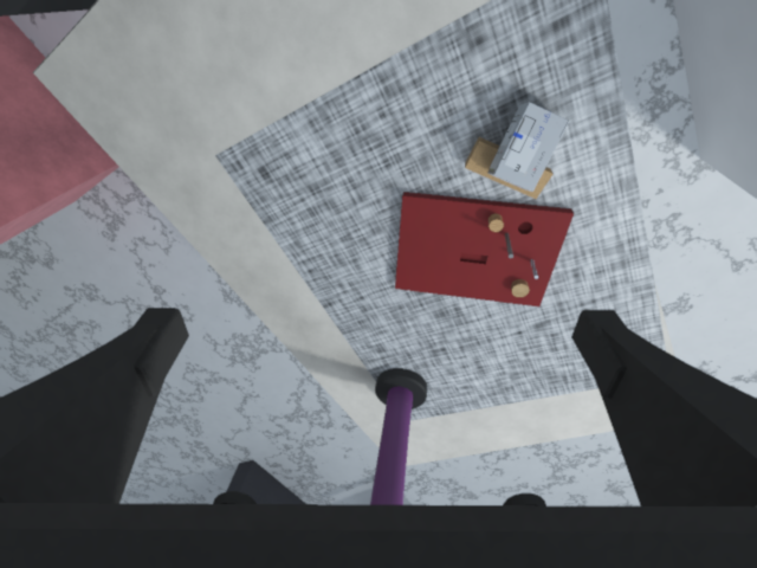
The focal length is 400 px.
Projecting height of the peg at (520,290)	1.1 centimeters
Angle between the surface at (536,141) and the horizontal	20 degrees
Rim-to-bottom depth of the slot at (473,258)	0.7 centimeters
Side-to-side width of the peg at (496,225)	1.6 centimeters
